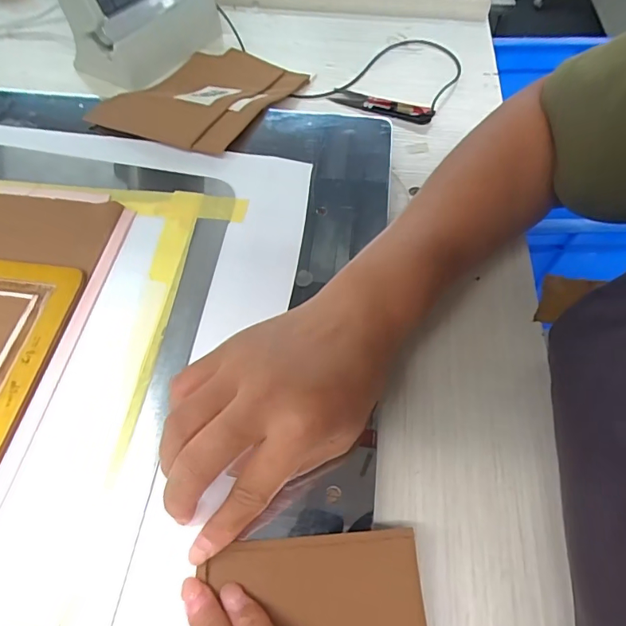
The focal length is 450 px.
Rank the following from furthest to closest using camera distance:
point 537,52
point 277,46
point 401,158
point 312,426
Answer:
point 537,52, point 277,46, point 401,158, point 312,426

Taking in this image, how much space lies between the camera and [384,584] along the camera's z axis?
0.217m

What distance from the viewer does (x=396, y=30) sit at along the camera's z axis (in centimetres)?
54.4

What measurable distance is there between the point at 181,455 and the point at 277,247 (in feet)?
0.601

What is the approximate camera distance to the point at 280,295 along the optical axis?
32.5 centimetres

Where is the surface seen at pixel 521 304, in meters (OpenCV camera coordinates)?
(0.152, -0.006, 0.329)

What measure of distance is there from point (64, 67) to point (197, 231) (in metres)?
0.337

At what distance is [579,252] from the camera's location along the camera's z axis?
46.2 centimetres

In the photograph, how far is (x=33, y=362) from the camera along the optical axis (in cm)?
27.3

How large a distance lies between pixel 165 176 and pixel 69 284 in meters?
0.126

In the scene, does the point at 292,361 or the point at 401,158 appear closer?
the point at 292,361

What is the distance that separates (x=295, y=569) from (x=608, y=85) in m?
0.314

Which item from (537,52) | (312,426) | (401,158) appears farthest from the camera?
(537,52)

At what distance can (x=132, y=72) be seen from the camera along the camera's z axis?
467 mm

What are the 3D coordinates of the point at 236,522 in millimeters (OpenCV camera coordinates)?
(-37, 100, 215)

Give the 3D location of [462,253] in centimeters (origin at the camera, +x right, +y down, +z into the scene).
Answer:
(9.5, -3.8, 28.8)

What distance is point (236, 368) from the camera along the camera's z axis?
0.219m

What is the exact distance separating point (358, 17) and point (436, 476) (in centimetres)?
54.4

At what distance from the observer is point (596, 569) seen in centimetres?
18.2

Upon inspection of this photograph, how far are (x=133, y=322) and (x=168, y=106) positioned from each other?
238 mm

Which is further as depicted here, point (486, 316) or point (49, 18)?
point (49, 18)

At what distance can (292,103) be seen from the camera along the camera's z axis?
458 mm

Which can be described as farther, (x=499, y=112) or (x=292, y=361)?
(x=499, y=112)
